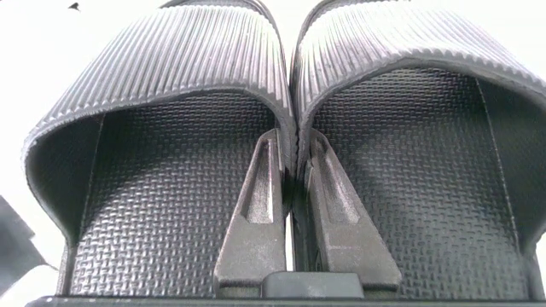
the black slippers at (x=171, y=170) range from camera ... 13 centimetres
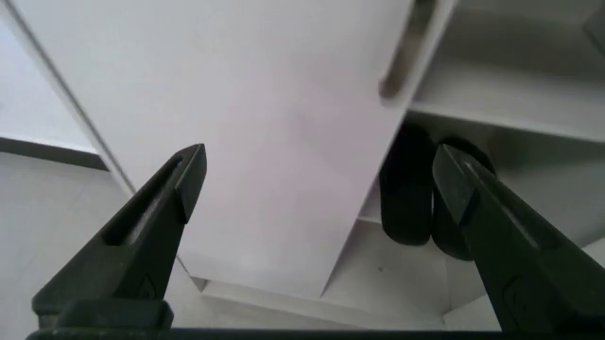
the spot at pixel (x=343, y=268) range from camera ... 54 centimetres
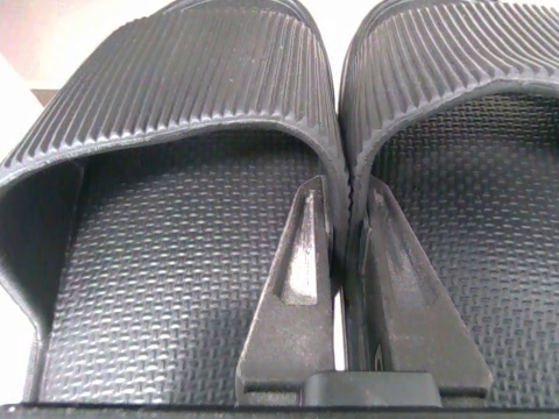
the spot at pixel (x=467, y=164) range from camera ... 15 centimetres
